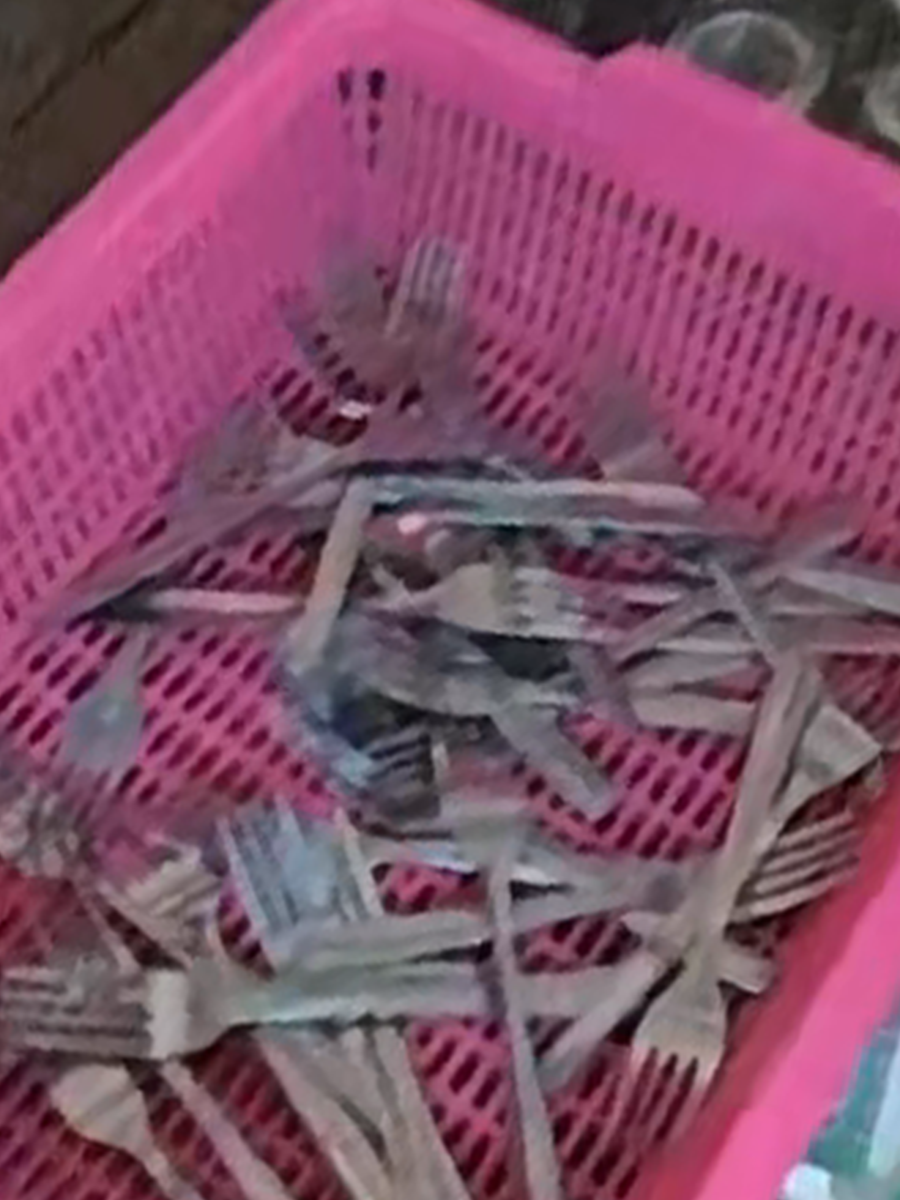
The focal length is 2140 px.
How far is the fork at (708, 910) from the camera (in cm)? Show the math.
Edge pixels: (802, 656), (662, 1078)
Actual size ≈ 13.0 cm
Apparent size = √((802 − 662)² + (1078 − 656)²) = 445 px
Depth = focal length × actual size ÷ apparent size = 2140 × 13.0 ÷ 445 = 62.5 cm
